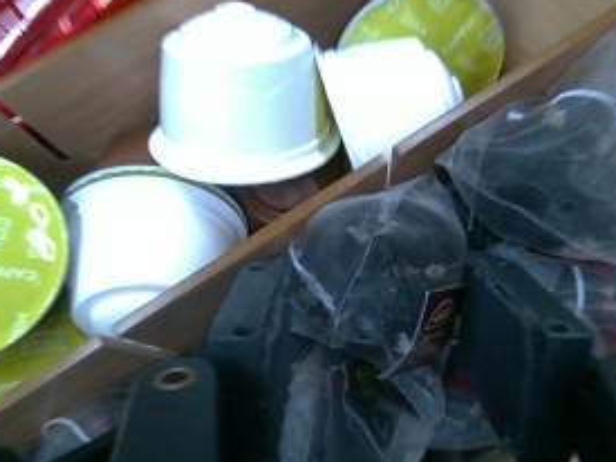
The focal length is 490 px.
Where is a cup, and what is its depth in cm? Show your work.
Pixel: (245, 133)
Edges: (160, 119), (317, 73)
Size in pixels = √((317 - 160)² + (119 - 73)²) = 164 px
True size ≈ 4.2 cm
Distance = focal length × true size / size in pixels = 490 × 4.2 / 164 = 12.5 cm
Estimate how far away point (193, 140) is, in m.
0.12
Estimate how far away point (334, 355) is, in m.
0.09
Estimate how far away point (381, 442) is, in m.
0.09
